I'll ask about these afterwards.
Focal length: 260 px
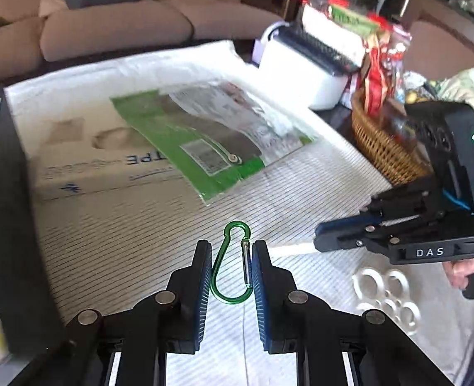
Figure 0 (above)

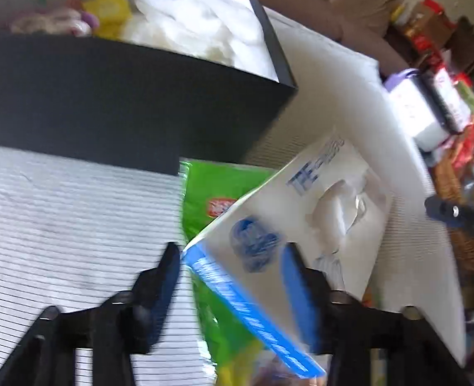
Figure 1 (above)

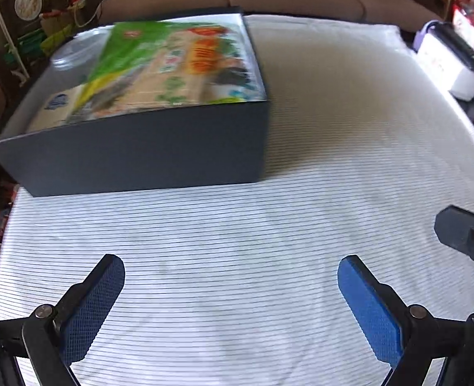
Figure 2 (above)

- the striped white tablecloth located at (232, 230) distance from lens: 27.5 centimeters
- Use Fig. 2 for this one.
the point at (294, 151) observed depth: 33.3 centimeters
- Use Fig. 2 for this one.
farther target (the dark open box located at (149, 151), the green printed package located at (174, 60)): The green printed package
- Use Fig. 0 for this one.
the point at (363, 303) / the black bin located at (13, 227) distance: 34.1 centimeters
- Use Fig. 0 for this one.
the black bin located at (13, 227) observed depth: 13.5 centimeters
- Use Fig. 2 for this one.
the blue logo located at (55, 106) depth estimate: 28.6 centimeters
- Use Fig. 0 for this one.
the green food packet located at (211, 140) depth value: 30.6 centimeters
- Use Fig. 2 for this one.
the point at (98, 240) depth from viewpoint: 26.7 centimeters
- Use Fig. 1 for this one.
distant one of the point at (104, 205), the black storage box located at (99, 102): The point at (104, 205)
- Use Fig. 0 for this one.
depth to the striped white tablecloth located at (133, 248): 23.2 centimeters
